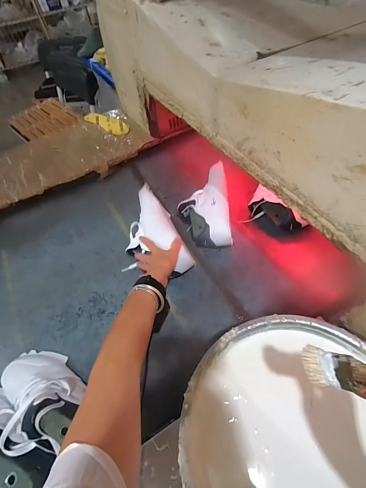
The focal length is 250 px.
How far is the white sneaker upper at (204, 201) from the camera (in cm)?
68.8
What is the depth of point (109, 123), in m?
0.982
